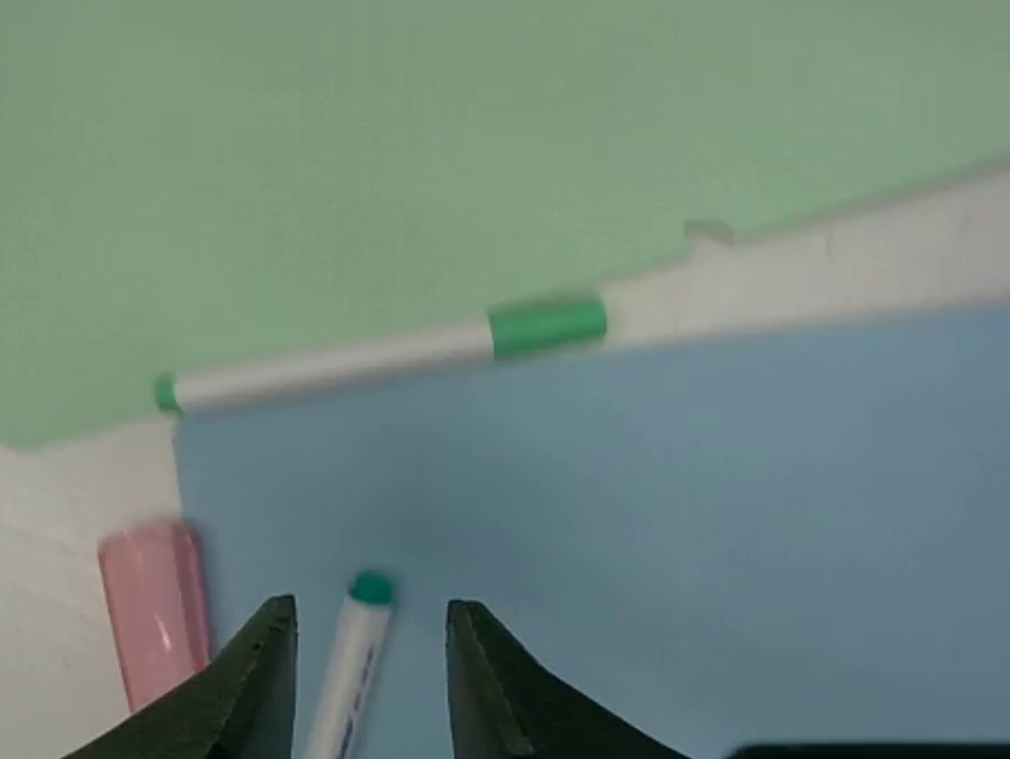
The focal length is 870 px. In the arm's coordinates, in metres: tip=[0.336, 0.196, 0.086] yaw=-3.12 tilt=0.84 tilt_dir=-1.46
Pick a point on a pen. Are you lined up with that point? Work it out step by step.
Pen: pixel (331, 727)
Where the gripper would land if it went straight down: (407, 567)
Offset right in the picture ≈ -0.020 m
Offset up in the picture ≈ -0.044 m
Picture right, in the arm's axes = (cos(yaw), sin(yaw)) = (cos(-3.12), sin(-3.12)) = (-1.000, -0.022)
Picture up, in the arm's axes = (-sin(yaw), cos(yaw)) = (0.022, -1.000)
Move = offset right × picture right + offset up × picture up = -0.020 × (-1.000, -0.022) + (-0.044) × (0.022, -1.000) = (0.019, 0.044) m
New position = tip + move = (0.336, 0.196) + (0.019, 0.044) = (0.355, 0.240) m
Distance to move = √(0.019² + 0.044²) = 0.048 m
Lined up (within 0.02 m)? 0.048 ≥ 0.02, so no
